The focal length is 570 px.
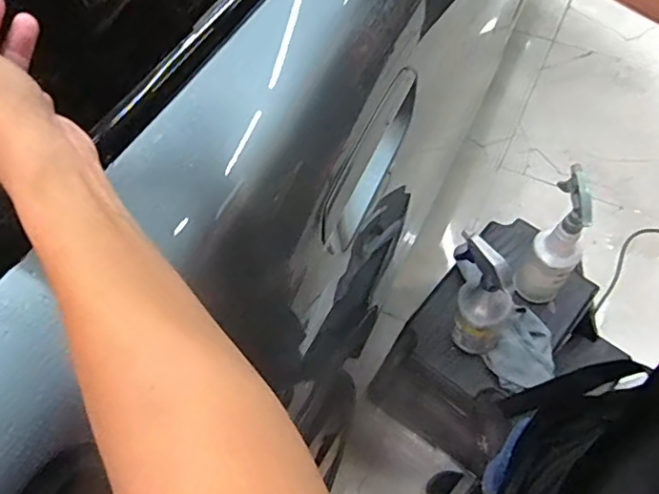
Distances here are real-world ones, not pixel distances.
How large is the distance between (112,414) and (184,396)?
2.8cm

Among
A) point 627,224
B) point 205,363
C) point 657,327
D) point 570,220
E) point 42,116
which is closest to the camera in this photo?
point 205,363

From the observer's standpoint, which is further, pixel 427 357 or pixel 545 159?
pixel 545 159

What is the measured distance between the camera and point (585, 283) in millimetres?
1147

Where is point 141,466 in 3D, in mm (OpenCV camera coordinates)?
(-67, 78, 202)

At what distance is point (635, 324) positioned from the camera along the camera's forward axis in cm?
157.6

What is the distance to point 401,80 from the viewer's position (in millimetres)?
641

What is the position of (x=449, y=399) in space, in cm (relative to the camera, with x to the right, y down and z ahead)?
(24.1, 30.5, 114.7)

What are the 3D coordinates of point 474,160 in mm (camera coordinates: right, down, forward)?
(490, -292, 1937)

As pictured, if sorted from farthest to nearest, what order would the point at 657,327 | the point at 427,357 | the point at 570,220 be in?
the point at 657,327 → the point at 427,357 → the point at 570,220

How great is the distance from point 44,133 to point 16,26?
0.110 m

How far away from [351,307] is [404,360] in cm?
16.1

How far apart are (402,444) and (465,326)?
560mm

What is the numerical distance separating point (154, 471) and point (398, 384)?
1.082 m

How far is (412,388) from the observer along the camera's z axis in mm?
1214

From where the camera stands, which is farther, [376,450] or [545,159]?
[545,159]

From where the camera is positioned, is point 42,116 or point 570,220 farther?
point 570,220

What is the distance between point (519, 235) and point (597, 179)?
0.837 m

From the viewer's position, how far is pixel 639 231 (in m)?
1.686

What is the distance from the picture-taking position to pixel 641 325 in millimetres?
1571

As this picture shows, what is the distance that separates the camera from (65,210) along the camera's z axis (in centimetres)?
24.8

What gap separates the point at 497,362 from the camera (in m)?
1.066

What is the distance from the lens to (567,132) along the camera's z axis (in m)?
1.985
